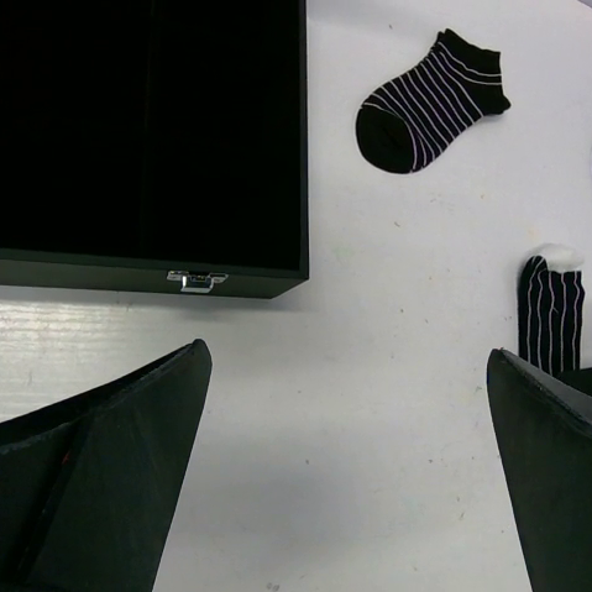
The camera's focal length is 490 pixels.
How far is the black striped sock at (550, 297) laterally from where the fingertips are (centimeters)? It's 18.8 centimeters to the right.
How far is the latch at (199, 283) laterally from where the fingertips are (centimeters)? It's 8.7 centimeters to the left.
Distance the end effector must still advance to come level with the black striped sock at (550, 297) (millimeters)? Looks like 233 millimeters.
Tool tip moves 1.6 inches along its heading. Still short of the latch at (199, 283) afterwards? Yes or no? yes
